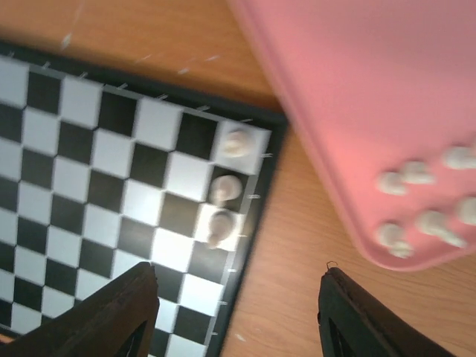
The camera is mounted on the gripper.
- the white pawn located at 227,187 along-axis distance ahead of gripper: 11.6 cm
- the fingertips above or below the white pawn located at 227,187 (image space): Below
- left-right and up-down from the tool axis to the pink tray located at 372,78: Right by 8.7 cm, then up by 4.8 cm
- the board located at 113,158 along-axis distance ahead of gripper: 13.7 cm
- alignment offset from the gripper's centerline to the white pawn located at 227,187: Left by 1.1 cm, then down by 2.6 cm
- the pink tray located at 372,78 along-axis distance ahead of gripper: 13.5 cm
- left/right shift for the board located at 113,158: Left by 10.1 cm
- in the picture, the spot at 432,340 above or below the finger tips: Below
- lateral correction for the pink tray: Right
